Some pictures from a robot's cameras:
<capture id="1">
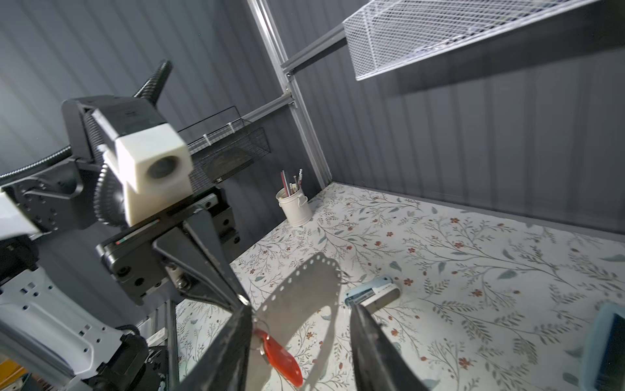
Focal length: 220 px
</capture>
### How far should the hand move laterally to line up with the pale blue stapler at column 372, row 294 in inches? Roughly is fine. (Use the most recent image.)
right: 5

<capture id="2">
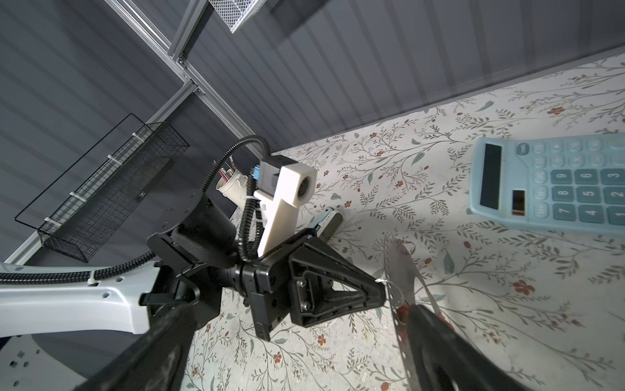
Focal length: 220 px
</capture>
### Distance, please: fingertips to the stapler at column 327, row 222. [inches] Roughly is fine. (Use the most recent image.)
13

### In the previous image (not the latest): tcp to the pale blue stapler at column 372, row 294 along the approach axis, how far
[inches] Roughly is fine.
9

